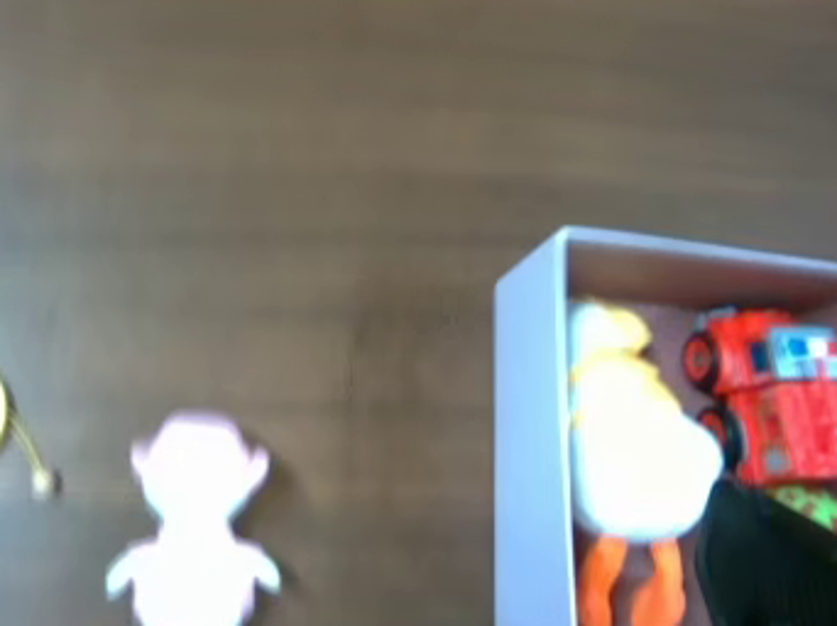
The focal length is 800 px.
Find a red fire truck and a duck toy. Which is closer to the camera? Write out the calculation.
Red fire truck: pixel (764, 360), depth ~ 40.9 cm
Duck toy: pixel (192, 568), depth ~ 35.8 cm
Comparison: 35.8 < 40.9
Closer: duck toy
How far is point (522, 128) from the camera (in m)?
0.51
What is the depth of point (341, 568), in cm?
40.3
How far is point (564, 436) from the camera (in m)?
0.35
